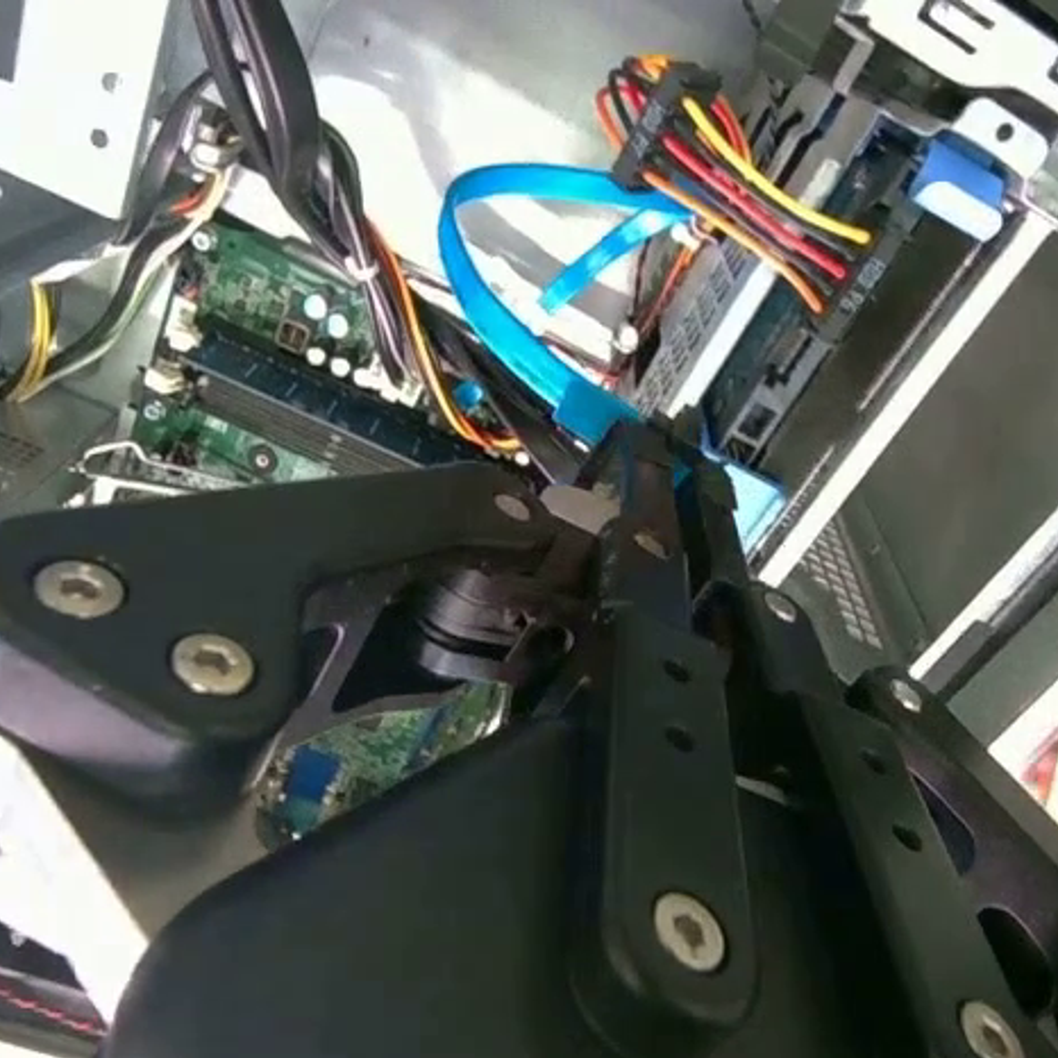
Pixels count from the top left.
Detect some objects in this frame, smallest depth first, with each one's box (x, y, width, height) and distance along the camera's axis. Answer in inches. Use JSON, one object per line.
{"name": "multicolored power cable", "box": [595, 54, 275, 259], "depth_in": 6.6}
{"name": "black cable bundle", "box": [193, 0, 220, 384], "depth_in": 7.5}
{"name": "black cable bundle", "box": [114, 73, 97, 172], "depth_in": 9.4}
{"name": "black cable bundle", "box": [48, 222, 136, 155], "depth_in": 12.3}
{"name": "green motherboard", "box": [193, 222, 182, 144], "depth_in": 12.7}
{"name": "green motherboard", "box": [129, 397, 205, 87], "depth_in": 13.8}
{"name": "green motherboard", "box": [259, 683, 247, 162], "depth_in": 17.7}

